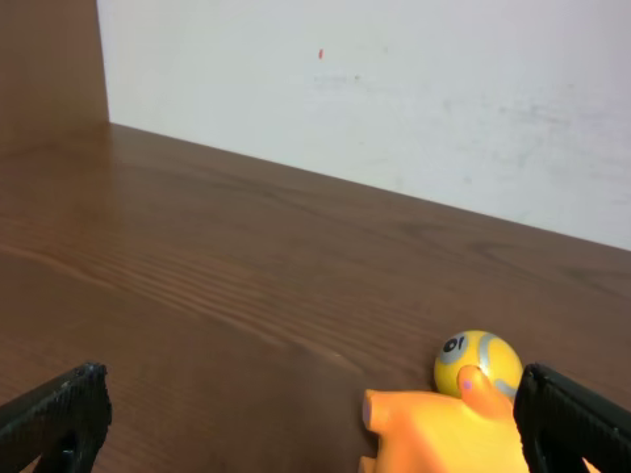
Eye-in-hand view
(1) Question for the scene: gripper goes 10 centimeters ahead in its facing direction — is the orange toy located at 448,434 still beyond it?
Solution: no
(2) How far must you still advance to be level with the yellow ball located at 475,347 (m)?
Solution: around 0.150 meters
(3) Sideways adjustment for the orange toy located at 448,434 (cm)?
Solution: right 7.1 centimeters
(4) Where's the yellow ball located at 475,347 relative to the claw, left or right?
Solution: right
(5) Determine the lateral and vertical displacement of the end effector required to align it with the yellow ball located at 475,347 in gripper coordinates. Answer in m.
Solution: right 0.112 meters / down 0.117 meters
